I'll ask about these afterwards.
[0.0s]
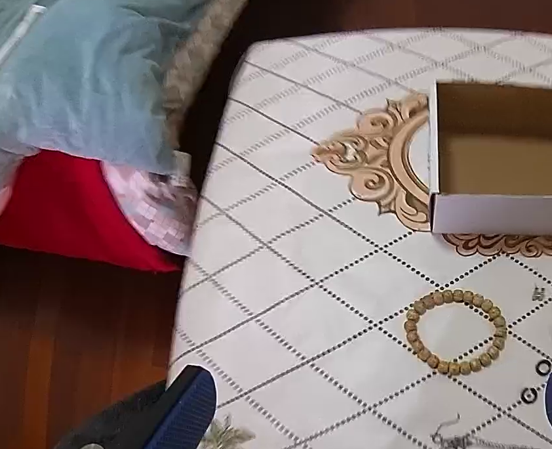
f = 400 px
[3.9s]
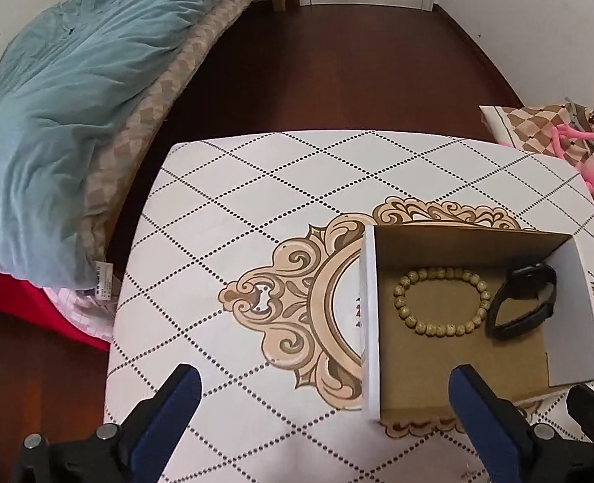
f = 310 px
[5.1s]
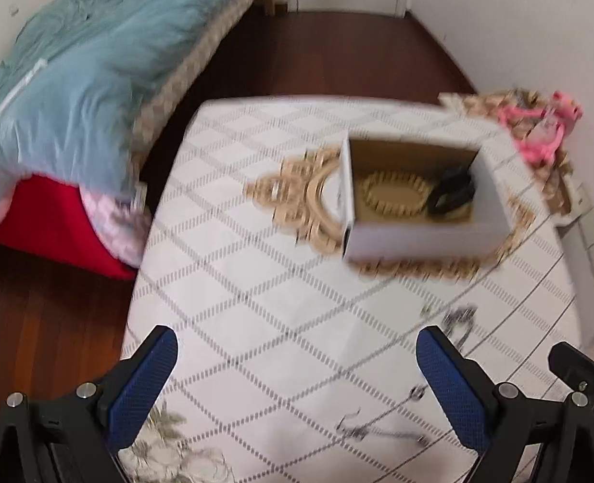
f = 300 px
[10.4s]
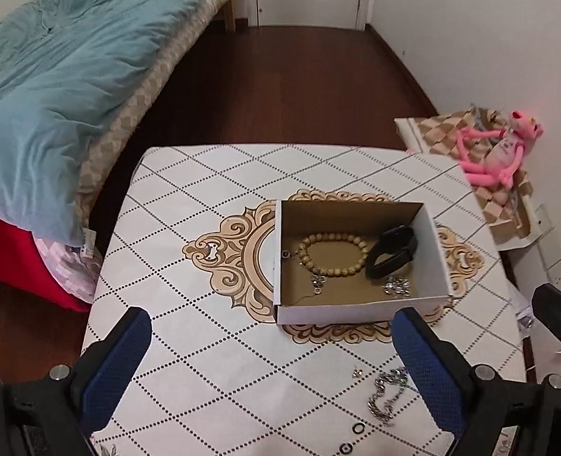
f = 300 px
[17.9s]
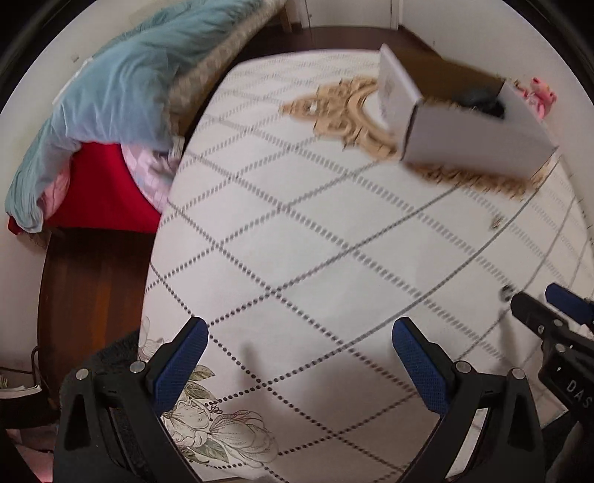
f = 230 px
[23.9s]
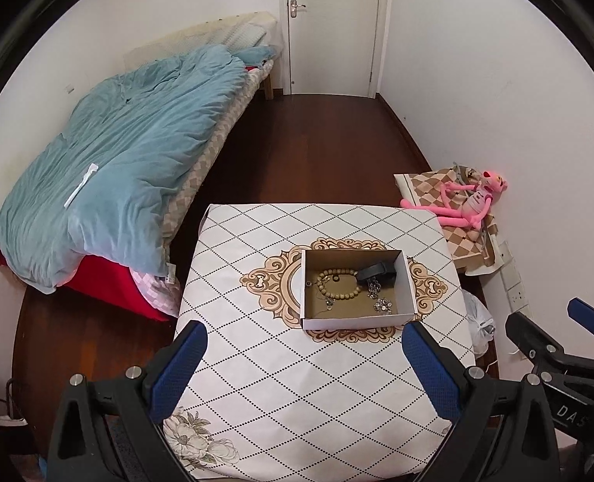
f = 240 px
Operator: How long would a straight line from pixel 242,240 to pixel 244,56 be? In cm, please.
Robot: about 160.1 cm
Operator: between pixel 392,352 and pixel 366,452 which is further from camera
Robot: pixel 392,352
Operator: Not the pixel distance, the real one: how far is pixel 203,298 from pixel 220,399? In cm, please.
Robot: about 19.4 cm
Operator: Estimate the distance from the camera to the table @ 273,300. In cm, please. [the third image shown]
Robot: about 29.7 cm
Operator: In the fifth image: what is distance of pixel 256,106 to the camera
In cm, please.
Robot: about 23.9 cm
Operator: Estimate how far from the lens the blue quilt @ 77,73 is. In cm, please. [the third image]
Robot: about 31.1 cm
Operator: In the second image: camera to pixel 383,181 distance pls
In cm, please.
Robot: about 29.8 cm
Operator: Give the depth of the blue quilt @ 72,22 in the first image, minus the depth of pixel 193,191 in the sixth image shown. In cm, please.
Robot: -22.6 cm
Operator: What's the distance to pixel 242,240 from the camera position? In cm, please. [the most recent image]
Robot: about 50.0 cm
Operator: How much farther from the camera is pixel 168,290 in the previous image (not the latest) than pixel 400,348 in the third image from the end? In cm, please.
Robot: 6.9 cm
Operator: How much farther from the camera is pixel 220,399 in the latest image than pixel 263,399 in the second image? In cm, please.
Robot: 10.2 cm
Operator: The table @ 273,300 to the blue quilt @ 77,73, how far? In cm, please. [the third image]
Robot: about 45.7 cm
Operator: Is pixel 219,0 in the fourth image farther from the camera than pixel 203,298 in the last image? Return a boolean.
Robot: true
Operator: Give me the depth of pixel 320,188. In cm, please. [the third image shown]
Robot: about 36.4 cm
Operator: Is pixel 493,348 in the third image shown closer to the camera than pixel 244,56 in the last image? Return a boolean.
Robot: true
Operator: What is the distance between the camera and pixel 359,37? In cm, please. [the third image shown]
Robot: about 151.7 cm
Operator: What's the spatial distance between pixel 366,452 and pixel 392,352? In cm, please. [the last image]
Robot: about 18.3 cm
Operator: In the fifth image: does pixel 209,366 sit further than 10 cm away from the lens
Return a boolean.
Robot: true
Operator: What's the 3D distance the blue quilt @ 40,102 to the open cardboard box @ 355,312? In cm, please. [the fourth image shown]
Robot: about 54.3 cm
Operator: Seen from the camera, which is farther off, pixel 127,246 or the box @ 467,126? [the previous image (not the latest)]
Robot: pixel 127,246
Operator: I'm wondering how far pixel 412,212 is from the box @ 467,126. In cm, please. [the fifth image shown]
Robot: about 8.9 cm
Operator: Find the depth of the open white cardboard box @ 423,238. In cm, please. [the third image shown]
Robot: about 26.3 cm
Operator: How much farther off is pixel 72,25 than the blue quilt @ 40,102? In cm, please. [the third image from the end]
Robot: about 53.4 cm
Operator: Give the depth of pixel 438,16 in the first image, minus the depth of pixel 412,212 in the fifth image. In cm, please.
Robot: 94.2 cm
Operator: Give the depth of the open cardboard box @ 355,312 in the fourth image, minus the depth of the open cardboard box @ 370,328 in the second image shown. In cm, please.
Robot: 11.6 cm
